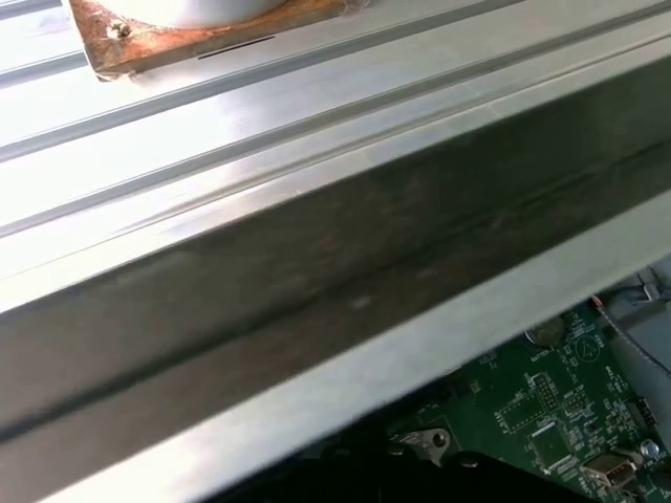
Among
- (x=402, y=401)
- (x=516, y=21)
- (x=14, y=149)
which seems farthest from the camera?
(x=516, y=21)

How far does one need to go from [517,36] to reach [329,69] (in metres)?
0.124

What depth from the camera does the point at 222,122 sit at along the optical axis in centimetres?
22.0

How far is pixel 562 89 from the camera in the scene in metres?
0.253

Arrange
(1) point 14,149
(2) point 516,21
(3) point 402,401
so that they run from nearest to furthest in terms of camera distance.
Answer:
(3) point 402,401, (1) point 14,149, (2) point 516,21

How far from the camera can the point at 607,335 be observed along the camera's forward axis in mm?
200

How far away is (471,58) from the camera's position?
0.249 m

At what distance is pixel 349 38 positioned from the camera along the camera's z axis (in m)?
0.240

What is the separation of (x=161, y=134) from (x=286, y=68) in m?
0.077

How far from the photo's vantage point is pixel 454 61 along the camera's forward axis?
9.72 inches

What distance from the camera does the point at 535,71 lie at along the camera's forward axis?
254mm

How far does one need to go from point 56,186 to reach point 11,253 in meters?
0.038

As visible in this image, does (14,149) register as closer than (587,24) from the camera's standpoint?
Yes

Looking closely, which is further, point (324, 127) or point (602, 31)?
point (602, 31)

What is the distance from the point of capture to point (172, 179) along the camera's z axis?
0.688ft

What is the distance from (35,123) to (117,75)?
1.86 inches

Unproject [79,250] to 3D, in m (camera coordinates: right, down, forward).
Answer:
(-0.123, -0.003, 0.196)

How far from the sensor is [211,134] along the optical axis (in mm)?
217

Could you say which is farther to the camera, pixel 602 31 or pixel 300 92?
pixel 602 31

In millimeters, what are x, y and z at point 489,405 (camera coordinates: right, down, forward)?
(68, 66, 183)

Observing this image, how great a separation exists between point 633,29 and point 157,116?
305 mm

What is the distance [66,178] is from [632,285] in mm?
301

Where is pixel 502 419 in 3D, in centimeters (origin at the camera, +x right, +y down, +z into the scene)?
(7.4, 7.2, 18.2)
